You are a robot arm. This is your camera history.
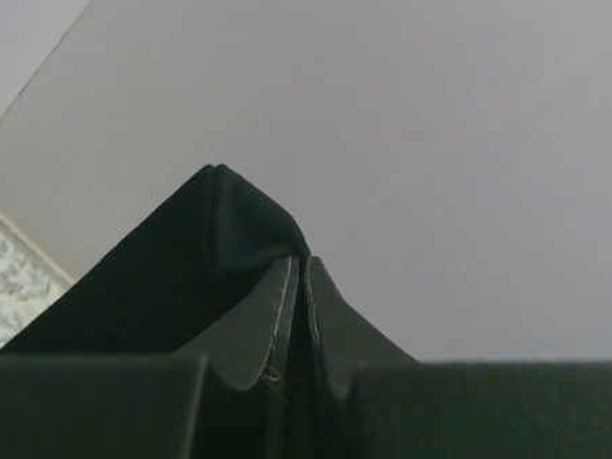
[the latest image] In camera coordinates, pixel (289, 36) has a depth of 56.1 cm.
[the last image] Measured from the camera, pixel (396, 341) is 72.5 cm away.
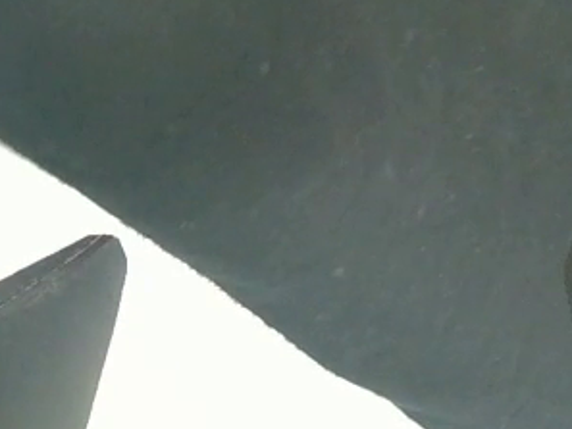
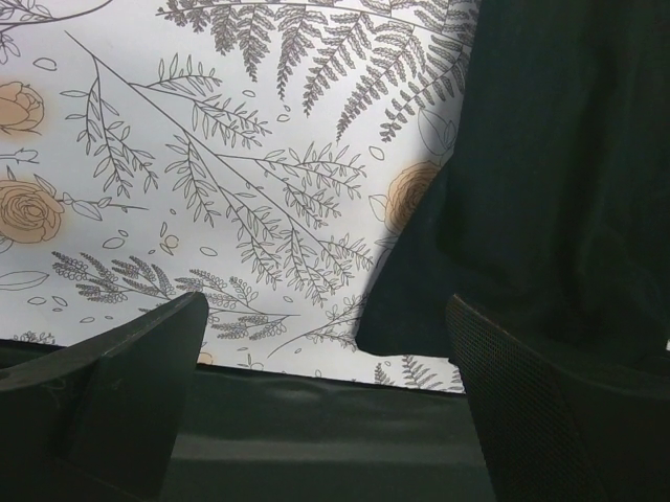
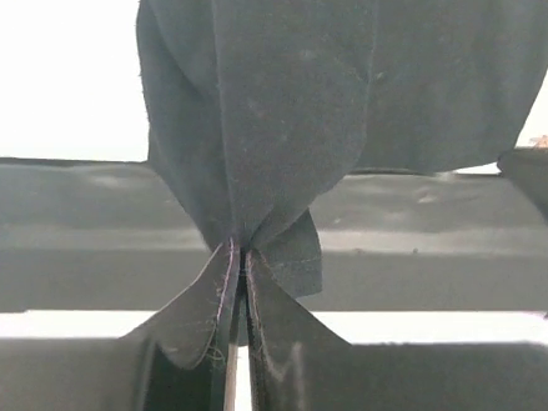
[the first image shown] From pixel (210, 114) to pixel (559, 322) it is 49.2 cm.
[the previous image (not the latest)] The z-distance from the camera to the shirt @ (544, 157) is 20.7 cm.
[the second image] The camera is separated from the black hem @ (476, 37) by 18.9 cm.
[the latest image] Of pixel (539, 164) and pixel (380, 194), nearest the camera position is pixel (539, 164).
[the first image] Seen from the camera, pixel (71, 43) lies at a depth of 61.0 cm.
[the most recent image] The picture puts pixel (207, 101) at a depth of 23.3 cm.
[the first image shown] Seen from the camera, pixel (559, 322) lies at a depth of 66.4 cm.
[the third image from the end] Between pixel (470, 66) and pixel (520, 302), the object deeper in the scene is pixel (520, 302).
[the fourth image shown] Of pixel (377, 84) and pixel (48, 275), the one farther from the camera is pixel (48, 275).
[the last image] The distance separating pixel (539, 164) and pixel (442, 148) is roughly 4.8 cm.
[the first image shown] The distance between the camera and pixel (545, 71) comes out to 53.1 cm.
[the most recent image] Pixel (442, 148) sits 27.9 cm from the camera.
